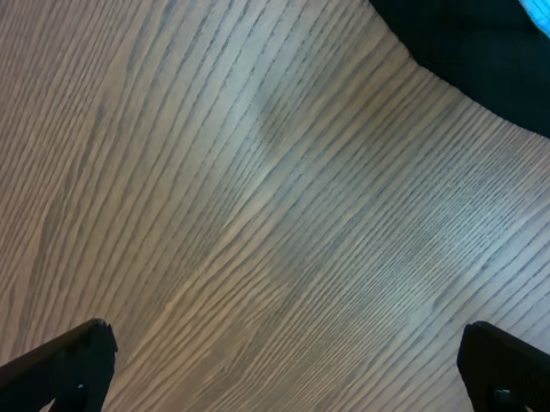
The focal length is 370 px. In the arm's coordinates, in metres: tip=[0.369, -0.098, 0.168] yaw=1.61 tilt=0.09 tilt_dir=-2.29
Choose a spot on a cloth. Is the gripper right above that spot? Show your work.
Cloth: pixel (477, 41)
Going straight down, the gripper lands at: (305, 163)
Offset right in the picture ≈ 0.100 m
Offset up in the picture ≈ 0.079 m
Picture right, in the arm's axes = (cos(yaw), sin(yaw)) = (cos(1.61), sin(1.61)) = (-0.039, 0.999)
Picture up, in the arm's axes = (-sin(yaw), cos(yaw)) = (-0.999, -0.039)
Move = offset right · picture right + offset up · picture up = 0.100 · (-0.039, 0.999) + 0.079 · (-0.999, -0.039) = (-0.083, 0.097) m
Goal = tip + move = (0.369, -0.098) + (-0.083, 0.097) = (0.286, -0.001) m
Length of the move = √((-0.083)² + 0.097²) = 0.128 m
Lined up (within 0.02 m)? 0.128 ≥ 0.02, so no
